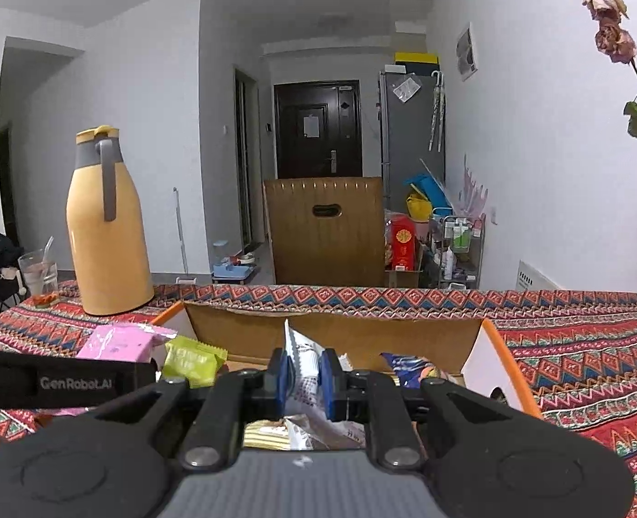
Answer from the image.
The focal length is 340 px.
Prompt: Find any box. Give the pixel, then the depth in cm.
Response: [334, 333], 33 cm

Prompt: distance camera point [312, 128]
Round it. Tell me briefly.
Response: About 451 cm from the camera.

Prompt: So how far away from us is point [478, 36] in this picture? Round it. Tell me briefly.
Response: Looks like 152 cm.

Prompt: Do you see a green pack anywhere?
Response: yes

Prompt: How far away does the white snack packet near [300, 360] sit from the point where this was shot? Round it. Use a full sentence.
Response: The camera is 13 cm from the white snack packet near [300, 360].

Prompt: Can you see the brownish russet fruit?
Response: no

